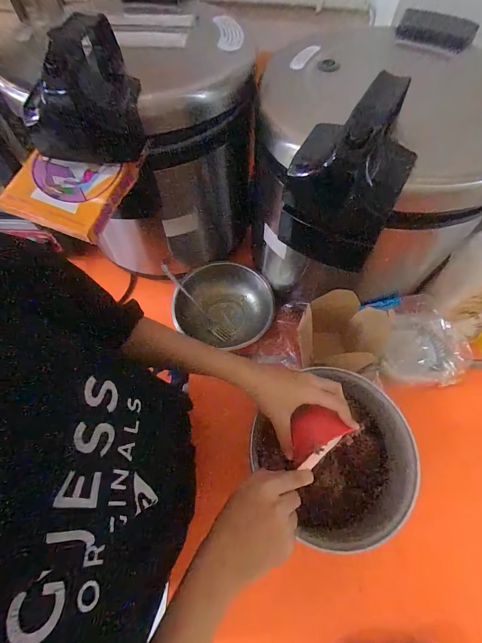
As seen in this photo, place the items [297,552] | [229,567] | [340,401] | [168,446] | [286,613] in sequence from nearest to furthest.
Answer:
[229,567] < [340,401] < [168,446] < [286,613] < [297,552]

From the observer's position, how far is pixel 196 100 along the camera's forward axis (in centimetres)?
39.1

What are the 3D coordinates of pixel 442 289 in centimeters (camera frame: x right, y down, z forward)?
(34.6, -5.5, 52.6)

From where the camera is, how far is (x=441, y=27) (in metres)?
0.482

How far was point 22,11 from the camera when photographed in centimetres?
59.4

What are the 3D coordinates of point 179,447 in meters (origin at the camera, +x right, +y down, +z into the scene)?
(-0.085, 0.173, 0.419)

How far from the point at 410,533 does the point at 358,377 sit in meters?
0.315

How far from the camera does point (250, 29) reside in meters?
0.749

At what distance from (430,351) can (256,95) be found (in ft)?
1.595

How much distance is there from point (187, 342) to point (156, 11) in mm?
556

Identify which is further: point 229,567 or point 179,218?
point 179,218

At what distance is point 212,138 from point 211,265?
261 millimetres

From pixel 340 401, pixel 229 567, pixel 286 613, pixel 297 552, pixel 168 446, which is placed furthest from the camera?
pixel 297 552

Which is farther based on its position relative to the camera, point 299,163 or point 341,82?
point 341,82

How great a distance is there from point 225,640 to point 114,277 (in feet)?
2.340

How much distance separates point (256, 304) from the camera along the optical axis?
0.679m

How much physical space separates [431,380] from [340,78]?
1.654 ft

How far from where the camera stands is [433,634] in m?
0.441

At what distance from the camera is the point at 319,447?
0.360 m

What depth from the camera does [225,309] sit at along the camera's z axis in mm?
685

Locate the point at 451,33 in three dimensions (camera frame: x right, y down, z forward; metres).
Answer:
(0.334, -0.457, 0.484)

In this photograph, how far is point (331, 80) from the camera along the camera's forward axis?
451 millimetres

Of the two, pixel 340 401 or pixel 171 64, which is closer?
pixel 340 401
